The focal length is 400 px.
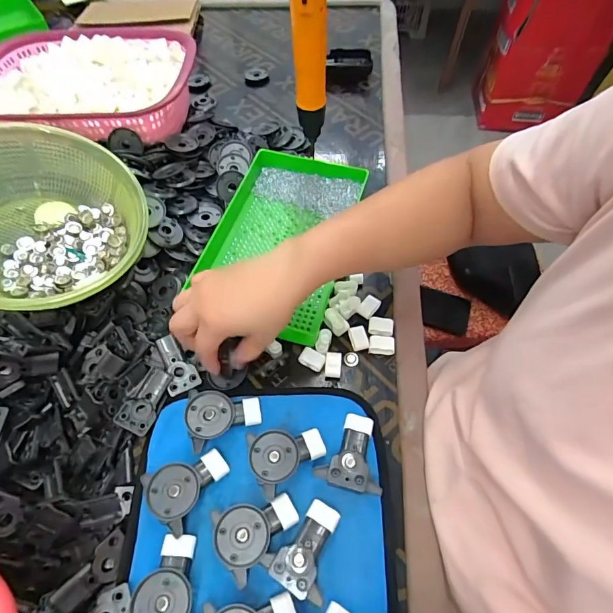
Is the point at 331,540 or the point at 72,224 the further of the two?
the point at 72,224

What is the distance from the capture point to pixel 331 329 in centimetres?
42.1

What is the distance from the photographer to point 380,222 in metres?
0.350

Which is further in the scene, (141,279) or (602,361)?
(141,279)

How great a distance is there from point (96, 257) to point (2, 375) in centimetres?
13.9

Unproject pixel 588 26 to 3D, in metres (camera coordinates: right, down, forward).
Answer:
(0.905, -0.899, 1.292)

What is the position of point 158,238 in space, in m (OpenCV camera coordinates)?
(-0.168, -0.077, 0.456)

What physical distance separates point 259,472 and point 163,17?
0.834 m

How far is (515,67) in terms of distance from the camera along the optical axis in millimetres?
1418

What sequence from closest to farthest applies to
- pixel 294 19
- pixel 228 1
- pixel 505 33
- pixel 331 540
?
pixel 331 540, pixel 294 19, pixel 228 1, pixel 505 33

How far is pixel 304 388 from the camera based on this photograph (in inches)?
15.81

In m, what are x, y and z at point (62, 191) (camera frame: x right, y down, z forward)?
(-0.267, -0.126, 0.441)

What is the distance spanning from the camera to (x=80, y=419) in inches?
14.09

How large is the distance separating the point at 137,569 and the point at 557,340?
1.137 feet

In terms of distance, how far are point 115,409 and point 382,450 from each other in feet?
0.821

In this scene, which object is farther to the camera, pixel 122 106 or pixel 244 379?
pixel 122 106

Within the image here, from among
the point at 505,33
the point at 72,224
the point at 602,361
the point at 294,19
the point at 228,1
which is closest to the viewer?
the point at 602,361

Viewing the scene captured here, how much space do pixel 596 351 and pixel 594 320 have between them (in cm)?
1.8

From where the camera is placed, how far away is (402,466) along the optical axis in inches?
14.01

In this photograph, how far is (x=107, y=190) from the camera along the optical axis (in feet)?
1.488

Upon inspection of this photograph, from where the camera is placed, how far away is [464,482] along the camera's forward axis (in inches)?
12.02

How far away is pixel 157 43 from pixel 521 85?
1382 millimetres

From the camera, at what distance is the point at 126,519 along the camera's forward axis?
0.337m
